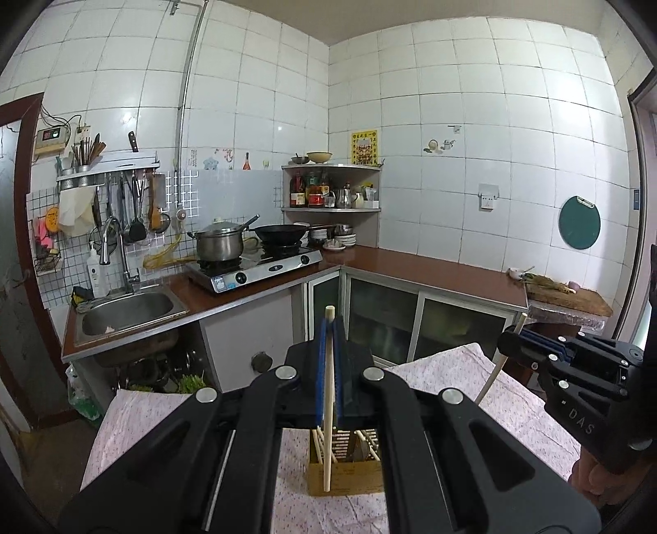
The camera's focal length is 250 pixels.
Let me know the depth of the point at [395, 226]. -> 6.2 feet.
Please report the distance between the lens and the point at [263, 112]. -> 5.1 feet.
Of the point at [253, 342] and the point at [393, 189], which is a longer way from the camera? -> The point at [393, 189].
What's the camera depth reading for the point at [190, 72]? -> 3.4 feet.
What's the 3D distance the point at [348, 173] to the point at [403, 148]? -> 1.6 feet.
The point at [348, 173] is how far from the camera? -> 6.3 feet.
Measure how far the point at [253, 342] and the point at [263, 112] are from each other. -> 5.0 feet.
Give me the depth of the point at [403, 148]. -> 5.6 feet.
